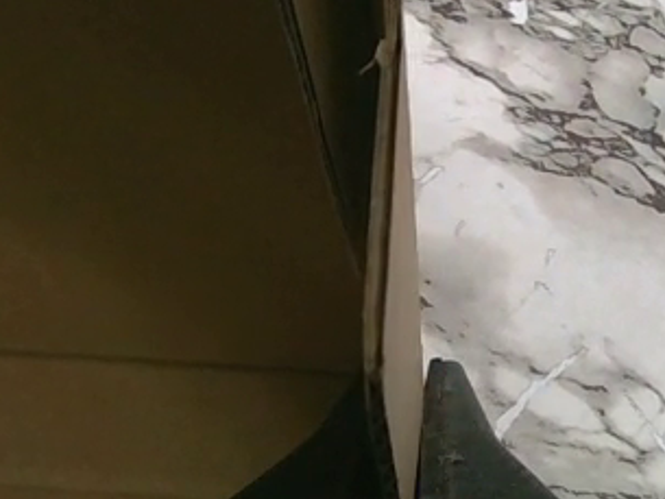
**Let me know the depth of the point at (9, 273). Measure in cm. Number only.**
16.6

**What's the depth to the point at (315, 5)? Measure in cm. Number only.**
10.9

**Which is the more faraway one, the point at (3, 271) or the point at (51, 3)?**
point at (3, 271)

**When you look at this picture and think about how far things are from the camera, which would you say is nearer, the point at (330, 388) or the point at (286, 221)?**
point at (286, 221)

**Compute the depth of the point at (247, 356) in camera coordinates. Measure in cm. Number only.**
18.3

